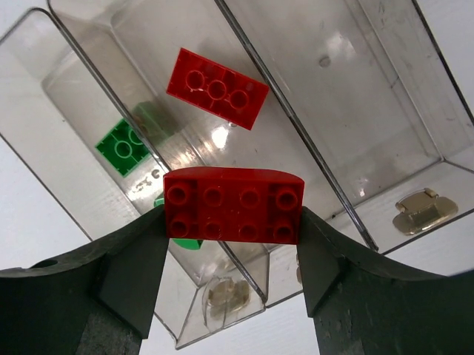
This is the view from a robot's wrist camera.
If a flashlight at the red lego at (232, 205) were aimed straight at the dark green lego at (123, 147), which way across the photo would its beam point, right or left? left
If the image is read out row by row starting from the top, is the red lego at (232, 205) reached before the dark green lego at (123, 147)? no
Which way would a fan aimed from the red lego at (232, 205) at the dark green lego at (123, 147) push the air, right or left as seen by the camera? left
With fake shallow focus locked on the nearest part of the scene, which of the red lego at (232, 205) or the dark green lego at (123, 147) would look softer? the dark green lego
